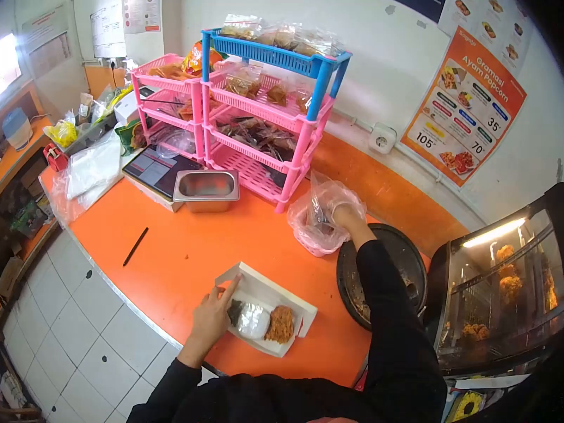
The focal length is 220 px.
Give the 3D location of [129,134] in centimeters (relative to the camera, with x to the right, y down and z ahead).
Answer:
(-54.0, -28.2, 59.7)

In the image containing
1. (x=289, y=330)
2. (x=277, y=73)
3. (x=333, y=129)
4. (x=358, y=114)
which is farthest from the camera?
(x=333, y=129)

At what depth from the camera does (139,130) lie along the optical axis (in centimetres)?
65.1

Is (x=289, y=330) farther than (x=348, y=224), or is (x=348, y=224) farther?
(x=348, y=224)

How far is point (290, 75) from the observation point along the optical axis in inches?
20.25

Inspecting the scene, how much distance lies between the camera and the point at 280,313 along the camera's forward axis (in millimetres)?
453

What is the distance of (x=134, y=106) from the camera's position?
1.978 ft

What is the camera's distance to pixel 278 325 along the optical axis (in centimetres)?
44.6

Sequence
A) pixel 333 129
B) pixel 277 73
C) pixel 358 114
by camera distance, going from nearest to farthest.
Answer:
1. pixel 277 73
2. pixel 358 114
3. pixel 333 129

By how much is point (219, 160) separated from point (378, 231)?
0.595 metres

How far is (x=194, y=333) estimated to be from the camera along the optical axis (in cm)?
35.0

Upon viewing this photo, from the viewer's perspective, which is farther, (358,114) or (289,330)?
(358,114)

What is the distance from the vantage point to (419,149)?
598 millimetres

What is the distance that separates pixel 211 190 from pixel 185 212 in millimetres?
119

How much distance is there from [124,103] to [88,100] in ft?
0.963

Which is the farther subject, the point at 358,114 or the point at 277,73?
the point at 358,114

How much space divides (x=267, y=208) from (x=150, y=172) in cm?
39.6

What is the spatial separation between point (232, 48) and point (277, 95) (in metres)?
0.183

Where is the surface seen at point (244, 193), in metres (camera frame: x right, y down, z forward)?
(-0.117, -0.058, 0.677)

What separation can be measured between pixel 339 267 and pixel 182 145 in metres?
0.631

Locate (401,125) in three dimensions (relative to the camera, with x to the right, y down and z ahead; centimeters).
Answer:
(39.5, -27.3, 58.6)

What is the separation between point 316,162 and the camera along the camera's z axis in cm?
90.2

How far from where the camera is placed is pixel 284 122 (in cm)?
46.2
